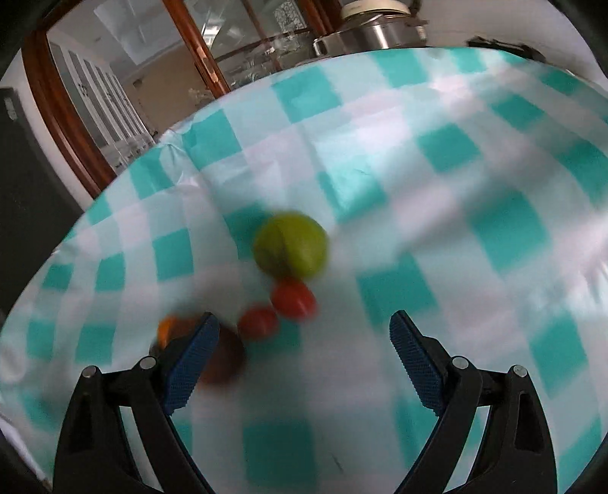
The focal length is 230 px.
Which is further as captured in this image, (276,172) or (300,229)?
(276,172)

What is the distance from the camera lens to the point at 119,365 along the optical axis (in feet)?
0.562

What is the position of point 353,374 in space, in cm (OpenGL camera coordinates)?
(3.6, -8.9, -15.0)

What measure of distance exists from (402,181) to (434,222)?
5.4 centimetres

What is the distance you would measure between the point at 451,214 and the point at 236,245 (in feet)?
0.726

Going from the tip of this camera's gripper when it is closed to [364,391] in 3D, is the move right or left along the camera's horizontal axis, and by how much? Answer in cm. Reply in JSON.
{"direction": "right", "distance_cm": 4.1}

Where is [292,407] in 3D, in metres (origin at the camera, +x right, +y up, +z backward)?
(-0.009, -0.116, -0.148)

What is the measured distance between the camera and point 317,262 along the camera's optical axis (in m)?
0.189

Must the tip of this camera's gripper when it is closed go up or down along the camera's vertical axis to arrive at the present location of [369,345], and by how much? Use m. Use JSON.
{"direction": "down", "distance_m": 0.034}

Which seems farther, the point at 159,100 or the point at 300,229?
the point at 159,100

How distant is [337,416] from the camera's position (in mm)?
132

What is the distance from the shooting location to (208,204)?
9.69 inches

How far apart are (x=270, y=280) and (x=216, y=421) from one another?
15.1 centimetres

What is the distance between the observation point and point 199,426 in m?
0.152

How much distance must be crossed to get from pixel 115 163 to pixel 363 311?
1.631m

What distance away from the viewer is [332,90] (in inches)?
7.65

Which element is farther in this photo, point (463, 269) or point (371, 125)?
point (371, 125)

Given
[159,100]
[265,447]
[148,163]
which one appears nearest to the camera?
[265,447]

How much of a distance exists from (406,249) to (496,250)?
0.082m

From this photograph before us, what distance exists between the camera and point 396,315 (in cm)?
10.2

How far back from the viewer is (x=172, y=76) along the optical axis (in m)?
2.559

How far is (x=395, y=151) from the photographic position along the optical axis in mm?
210

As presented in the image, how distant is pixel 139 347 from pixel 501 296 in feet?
1.142

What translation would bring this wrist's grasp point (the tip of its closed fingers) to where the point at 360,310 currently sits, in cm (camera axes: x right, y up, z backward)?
(4.5, -1.1, -5.6)

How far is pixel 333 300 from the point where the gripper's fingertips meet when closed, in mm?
75

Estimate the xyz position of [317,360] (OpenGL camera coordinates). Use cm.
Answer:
(1.0, -8.4, -16.9)

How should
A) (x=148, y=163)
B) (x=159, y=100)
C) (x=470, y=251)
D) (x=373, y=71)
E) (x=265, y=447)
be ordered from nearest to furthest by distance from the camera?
(x=265, y=447), (x=470, y=251), (x=373, y=71), (x=148, y=163), (x=159, y=100)
